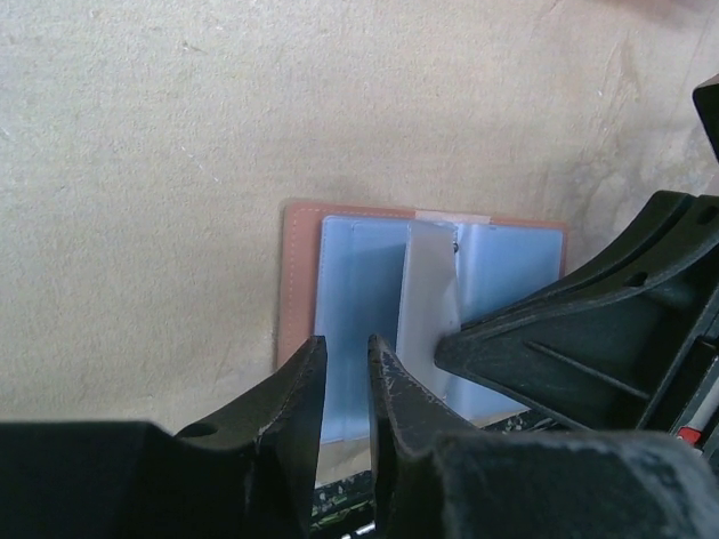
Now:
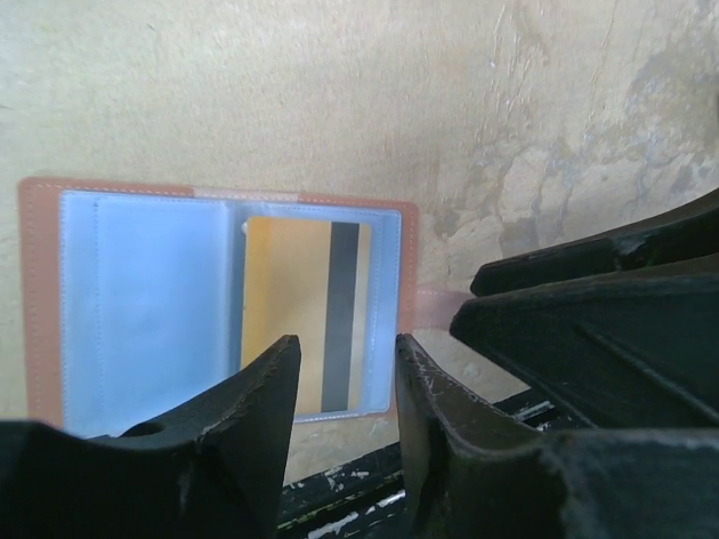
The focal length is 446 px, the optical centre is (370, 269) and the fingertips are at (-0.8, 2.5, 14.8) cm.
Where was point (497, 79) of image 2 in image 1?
[601, 106]
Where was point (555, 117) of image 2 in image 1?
[636, 149]
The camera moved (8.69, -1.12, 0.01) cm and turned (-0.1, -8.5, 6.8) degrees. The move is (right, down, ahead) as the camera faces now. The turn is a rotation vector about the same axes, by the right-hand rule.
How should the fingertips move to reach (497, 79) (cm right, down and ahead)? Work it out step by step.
Match in image 1: (601, 106)
Lens distortion: small
Corrected for the turn = (601, 106) rotated by (0.1, 8.5, -6.8) degrees = (669, 57)
Parallax in x = 669 - 497 = 172 px
Pixels from centre = 669 - 370 = 299 px
Depth = (focal length × move right - pixels from centre × move ahead) / parallax = (446 × 8.69 - 299 × 0.01) / 172 = (3875.74 - 2.99) / 172 = 3872.75 / 172 = 22.5 cm
Right of the camera ≈ 6.5 cm
Down from the camera ≈ -9.8 cm
Offset = (right, down, depth) - fingertips = (6.5, -9.8, 22.5) - (-0.8, 2.5, 14.8) = (7.3, -12.3, 7.7) cm
Would the fingertips close on that exact spot? no
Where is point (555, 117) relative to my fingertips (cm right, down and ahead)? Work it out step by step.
Match in image 1: (636, 149)
Lens distortion: small
Corrected for the turn = (636, 149) rotated by (0.1, 8.5, -6.8) degrees = (716, 97)
Parallax in x = 716 - 555 = 161 px
Pixels from centre = 716 - 370 = 346 px
Depth = (focal length × move right - pixels from centre × move ahead) / parallax = (446 × 8.69 - 346 × 0.01) / 161 = (3875.74 - 3.46) / 161 = 3872.28 / 161 = 24.1 cm
Right of the camera ≈ 10.1 cm
Down from the camera ≈ -8.4 cm
Offset = (right, down, depth) - fingertips = (10.1, -8.4, 24.1) - (-0.8, 2.5, 14.8) = (10.9, -10.9, 9.3) cm
Would the fingertips close on that exact spot? no
